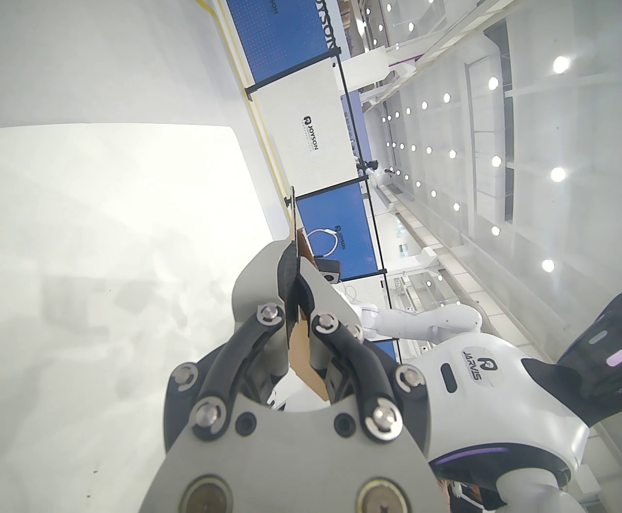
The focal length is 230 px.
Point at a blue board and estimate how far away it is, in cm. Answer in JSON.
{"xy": [337, 211], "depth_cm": 328.1}
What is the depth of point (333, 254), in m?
3.61
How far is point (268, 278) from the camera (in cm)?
10.6
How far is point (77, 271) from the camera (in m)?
0.26
